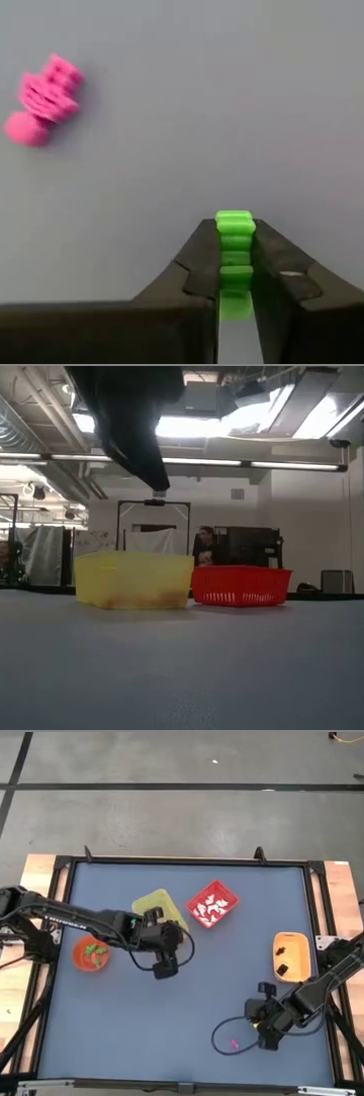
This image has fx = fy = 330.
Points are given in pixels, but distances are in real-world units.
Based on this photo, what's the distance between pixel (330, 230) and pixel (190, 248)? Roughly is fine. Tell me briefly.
approx 0.06 m

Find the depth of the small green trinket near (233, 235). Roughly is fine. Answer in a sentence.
Its depth is about 0.09 m.

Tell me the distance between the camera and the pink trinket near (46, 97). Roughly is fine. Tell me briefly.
Maybe 0.12 m.

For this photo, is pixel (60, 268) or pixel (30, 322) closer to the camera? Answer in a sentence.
Pixel (30, 322) is closest.

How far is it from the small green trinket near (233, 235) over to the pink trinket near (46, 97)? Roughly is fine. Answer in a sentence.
I'd say 0.08 m.

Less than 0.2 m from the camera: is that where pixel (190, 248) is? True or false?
true

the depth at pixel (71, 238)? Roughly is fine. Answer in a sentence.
Pixel (71, 238) sits about 0.13 m away.

